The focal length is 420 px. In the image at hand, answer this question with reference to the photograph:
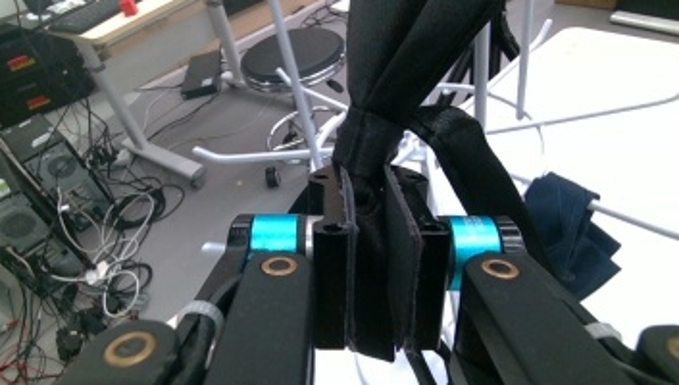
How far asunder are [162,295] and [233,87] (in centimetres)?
120.3

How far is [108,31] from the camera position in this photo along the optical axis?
42.03 inches

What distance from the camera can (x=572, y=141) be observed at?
466 millimetres

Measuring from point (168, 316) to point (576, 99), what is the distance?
1132 mm

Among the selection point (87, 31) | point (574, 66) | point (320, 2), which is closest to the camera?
point (574, 66)

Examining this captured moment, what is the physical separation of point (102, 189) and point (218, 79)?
0.870 meters

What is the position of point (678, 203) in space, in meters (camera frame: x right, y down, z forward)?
(0.305, 0.009, 0.387)

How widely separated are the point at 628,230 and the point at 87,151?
1.954m

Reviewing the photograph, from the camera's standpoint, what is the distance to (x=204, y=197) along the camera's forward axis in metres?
1.524

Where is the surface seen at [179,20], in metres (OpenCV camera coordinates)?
(-0.660, -0.711, 1.673)

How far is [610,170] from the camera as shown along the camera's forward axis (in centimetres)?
42.8

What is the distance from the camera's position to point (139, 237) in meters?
1.411

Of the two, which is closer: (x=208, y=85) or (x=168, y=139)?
(x=168, y=139)

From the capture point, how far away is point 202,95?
2.090 metres

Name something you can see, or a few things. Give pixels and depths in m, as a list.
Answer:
- dark blue cloth (570, 230): 0.139 m
- pleated bow (414, 27): 0.088 m

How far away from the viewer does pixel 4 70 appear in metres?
2.034

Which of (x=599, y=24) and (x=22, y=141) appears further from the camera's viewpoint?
(x=599, y=24)

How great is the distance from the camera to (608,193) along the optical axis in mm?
408
